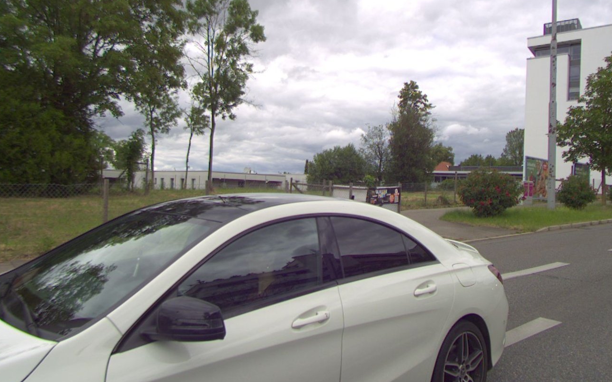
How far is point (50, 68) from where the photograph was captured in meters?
22.2

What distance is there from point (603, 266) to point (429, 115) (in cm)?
5969

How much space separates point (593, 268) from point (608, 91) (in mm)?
22938

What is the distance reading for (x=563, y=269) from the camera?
8.34 metres

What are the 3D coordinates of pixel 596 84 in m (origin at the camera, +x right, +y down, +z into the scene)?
(17.18, -6.08, 27.74)

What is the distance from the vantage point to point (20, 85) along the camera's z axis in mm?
21631

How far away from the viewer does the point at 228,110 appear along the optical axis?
1245 inches

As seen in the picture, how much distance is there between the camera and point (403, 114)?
58869 millimetres

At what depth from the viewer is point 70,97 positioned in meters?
24.9

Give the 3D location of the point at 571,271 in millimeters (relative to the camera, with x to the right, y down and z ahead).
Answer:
(4618, 1342, 8221)

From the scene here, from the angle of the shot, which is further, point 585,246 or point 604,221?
point 604,221

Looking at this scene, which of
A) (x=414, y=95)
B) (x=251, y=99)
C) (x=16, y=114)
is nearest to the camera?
(x=16, y=114)

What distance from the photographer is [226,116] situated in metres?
32.2

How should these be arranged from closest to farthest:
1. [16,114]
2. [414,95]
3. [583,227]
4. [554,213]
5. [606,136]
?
[583,227] → [554,213] → [16,114] → [606,136] → [414,95]

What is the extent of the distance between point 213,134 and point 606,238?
2552 cm

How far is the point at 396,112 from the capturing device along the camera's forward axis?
61.4 metres

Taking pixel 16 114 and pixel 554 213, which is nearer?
pixel 554 213

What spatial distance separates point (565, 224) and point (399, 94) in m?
49.7

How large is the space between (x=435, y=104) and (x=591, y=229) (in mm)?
53655

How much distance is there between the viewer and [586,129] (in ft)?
85.4

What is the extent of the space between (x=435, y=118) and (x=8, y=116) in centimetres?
5441

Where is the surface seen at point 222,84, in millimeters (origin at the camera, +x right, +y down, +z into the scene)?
(-5819, -7190, 32795)

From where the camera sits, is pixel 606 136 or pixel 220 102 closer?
pixel 606 136
